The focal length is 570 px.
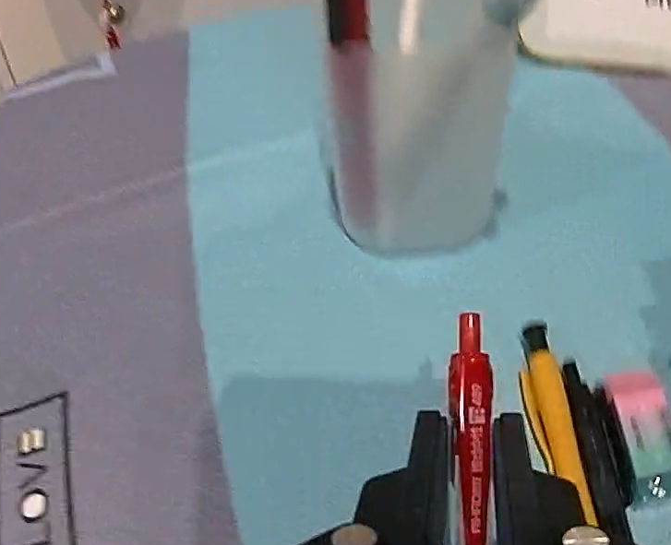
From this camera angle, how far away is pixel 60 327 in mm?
228

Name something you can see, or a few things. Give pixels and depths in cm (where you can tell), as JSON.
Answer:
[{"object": "red pen", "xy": [474, 452], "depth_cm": 11.3}, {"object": "turquoise band", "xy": [290, 277]}]

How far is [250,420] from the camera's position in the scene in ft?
0.626

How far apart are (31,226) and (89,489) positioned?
15.7 centimetres

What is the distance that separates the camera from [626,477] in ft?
0.496

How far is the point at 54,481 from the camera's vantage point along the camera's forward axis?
18.1cm

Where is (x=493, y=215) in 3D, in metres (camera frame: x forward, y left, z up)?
(0.242, -0.069, 0.026)

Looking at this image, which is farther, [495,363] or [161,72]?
[161,72]

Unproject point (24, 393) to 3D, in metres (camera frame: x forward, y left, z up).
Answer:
(0.208, 0.133, -0.047)

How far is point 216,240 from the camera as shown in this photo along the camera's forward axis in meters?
0.250

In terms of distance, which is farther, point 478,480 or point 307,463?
point 307,463

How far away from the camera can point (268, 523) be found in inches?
6.54

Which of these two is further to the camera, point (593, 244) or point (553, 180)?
point (553, 180)

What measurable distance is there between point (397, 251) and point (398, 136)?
0.186ft

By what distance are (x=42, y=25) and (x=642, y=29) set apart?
2.028 ft

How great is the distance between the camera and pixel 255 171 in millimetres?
278

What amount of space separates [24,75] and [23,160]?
1.245ft

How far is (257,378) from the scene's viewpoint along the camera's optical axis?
201 mm
